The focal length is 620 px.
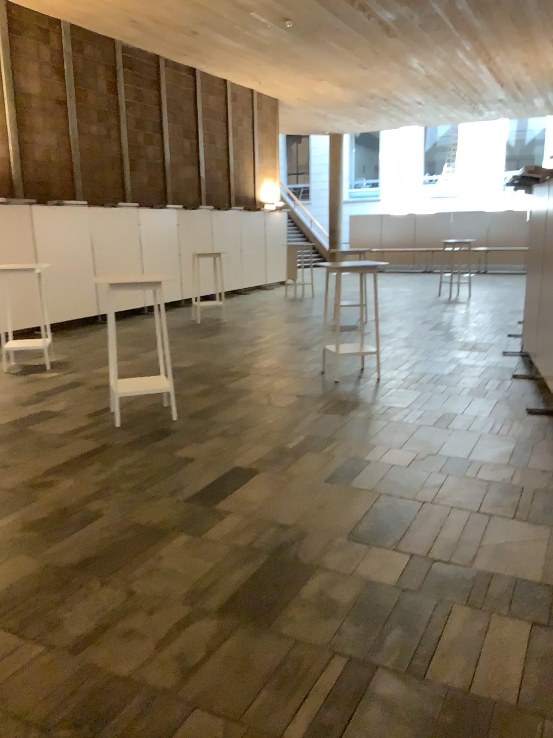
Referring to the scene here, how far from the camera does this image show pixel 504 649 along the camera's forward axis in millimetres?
2320

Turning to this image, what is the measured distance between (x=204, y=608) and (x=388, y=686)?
0.82 meters

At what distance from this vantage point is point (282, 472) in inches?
156

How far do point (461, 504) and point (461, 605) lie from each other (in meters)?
1.00

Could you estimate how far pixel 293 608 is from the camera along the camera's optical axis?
257 centimetres

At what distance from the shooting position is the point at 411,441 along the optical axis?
4.55m

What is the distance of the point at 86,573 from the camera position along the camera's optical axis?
2.82m

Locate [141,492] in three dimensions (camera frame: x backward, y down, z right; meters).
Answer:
(-3.68, 0.79, -0.80)

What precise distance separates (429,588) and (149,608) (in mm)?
1206

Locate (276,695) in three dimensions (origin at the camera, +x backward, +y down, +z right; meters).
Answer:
(-2.09, 1.13, 0.00)

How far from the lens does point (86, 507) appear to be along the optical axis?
11.5 feet

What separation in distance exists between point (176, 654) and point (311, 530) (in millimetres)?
1106

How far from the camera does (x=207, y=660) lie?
2262 mm

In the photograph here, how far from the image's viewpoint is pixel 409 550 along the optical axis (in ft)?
9.88

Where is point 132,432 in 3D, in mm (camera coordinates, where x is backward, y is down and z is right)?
(-4738, 550, -1098)

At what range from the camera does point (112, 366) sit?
4.98m

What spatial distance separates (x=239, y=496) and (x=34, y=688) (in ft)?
5.45
